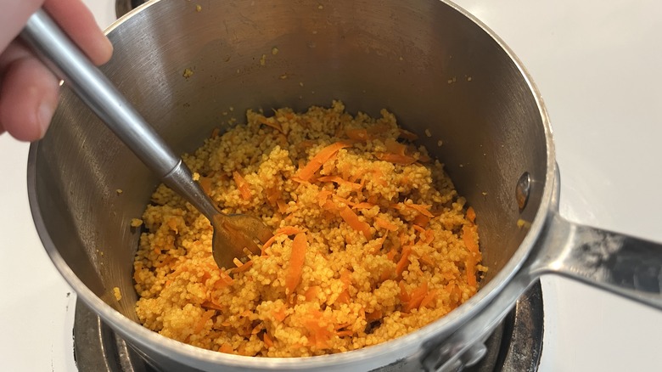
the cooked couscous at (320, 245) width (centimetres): 16.0
